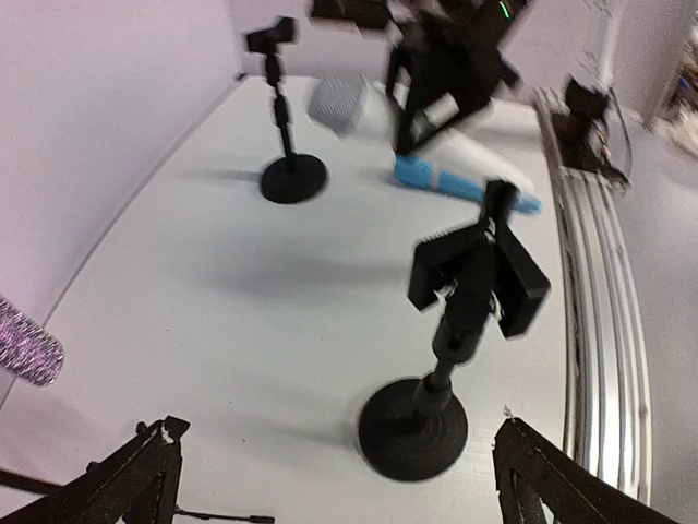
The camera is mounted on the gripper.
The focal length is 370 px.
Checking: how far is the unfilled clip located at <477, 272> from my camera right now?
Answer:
Maybe 5.0 in.
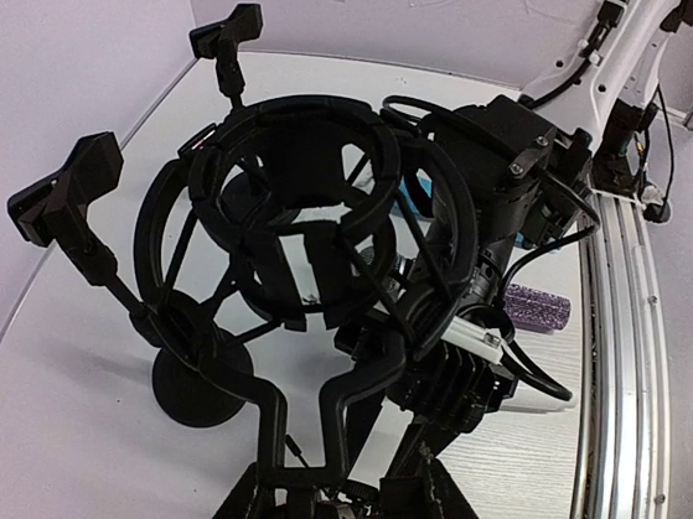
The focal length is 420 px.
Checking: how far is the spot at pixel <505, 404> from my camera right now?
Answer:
Maybe 14.9 in.
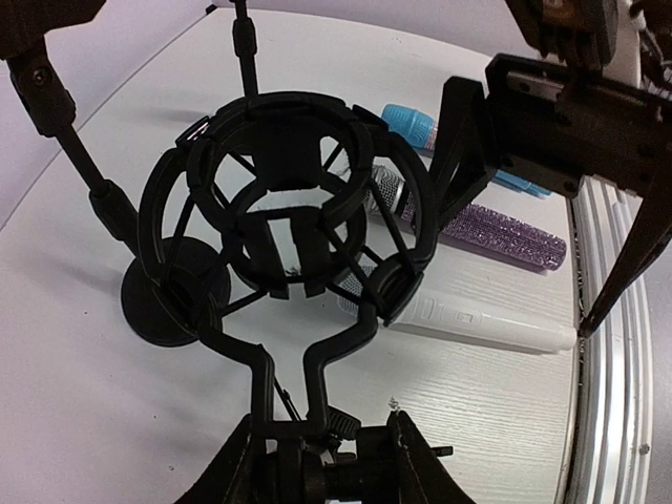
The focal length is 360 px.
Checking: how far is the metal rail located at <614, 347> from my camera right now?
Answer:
Maybe 11.2 in.
